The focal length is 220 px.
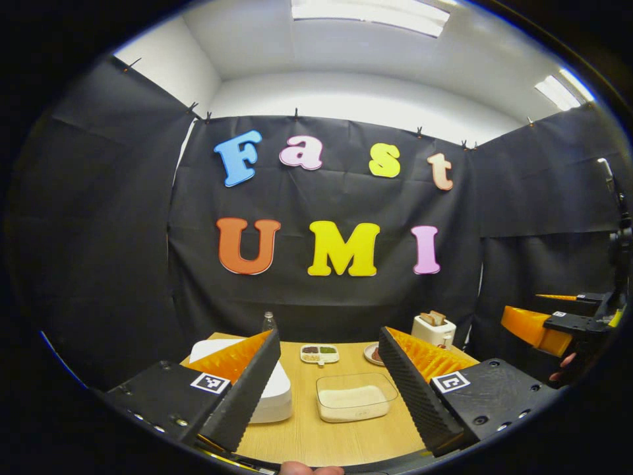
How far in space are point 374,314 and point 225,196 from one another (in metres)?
0.97

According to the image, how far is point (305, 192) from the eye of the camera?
966 mm

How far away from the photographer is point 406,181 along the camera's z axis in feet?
3.20

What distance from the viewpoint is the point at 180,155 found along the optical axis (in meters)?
0.89

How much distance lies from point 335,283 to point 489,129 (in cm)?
189.9

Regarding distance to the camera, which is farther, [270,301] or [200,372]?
[270,301]

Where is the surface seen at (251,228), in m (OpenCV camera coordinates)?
(-0.304, -0.047, 0.949)

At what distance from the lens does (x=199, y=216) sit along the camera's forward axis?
91.6 cm

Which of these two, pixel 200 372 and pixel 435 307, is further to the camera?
pixel 435 307

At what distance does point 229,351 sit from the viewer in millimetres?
103

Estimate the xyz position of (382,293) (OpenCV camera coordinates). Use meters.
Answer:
(0.308, 0.302, 0.931)

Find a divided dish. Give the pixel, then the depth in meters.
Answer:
(319, 354), 0.685 meters

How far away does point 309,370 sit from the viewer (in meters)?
0.58

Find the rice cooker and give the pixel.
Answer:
[277,396]

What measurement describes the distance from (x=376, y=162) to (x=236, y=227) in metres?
0.77

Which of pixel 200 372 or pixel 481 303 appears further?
pixel 481 303

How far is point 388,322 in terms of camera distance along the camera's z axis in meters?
0.92

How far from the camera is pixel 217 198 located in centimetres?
93.9

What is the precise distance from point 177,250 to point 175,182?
15.78 inches
